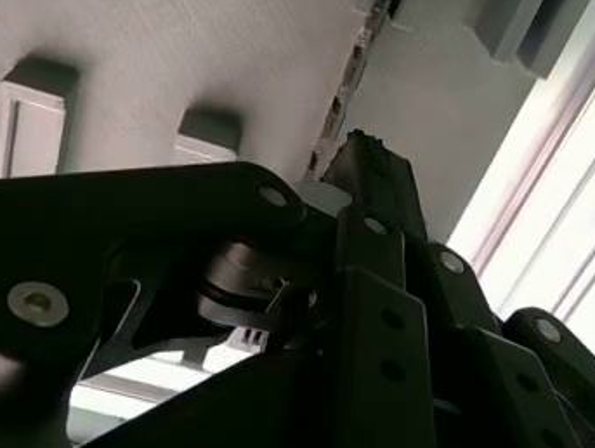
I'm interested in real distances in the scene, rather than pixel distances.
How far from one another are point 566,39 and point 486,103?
0.037 meters

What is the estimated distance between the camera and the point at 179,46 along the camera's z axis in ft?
0.613

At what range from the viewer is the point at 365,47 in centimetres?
16.8

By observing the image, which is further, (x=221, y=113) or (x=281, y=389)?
(x=221, y=113)

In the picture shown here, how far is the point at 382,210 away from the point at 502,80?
7.9 centimetres

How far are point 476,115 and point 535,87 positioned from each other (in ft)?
0.063

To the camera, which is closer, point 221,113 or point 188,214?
point 188,214

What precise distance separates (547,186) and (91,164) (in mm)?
141

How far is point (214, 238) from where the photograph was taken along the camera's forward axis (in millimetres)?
106

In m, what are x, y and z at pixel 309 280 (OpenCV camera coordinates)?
(0.002, 0.009, 0.114)

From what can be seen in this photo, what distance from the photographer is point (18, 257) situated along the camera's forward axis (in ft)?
0.270

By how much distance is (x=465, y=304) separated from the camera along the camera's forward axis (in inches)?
4.59

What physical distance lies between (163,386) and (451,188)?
0.136 m

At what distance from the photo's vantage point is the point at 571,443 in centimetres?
8.6

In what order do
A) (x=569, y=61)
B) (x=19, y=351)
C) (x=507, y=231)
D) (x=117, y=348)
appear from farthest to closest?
1. (x=507, y=231)
2. (x=569, y=61)
3. (x=117, y=348)
4. (x=19, y=351)

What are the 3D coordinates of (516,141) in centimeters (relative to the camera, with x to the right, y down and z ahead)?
(6.6, -2.5, 20.6)

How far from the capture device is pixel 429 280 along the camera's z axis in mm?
122

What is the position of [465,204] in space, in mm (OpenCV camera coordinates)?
(52, -6, 212)

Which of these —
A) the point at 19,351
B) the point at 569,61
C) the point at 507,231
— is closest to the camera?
the point at 19,351

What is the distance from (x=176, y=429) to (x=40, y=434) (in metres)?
0.016

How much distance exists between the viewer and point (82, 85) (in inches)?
7.61

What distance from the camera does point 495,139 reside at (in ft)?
0.657

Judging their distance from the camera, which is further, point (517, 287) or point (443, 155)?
point (517, 287)
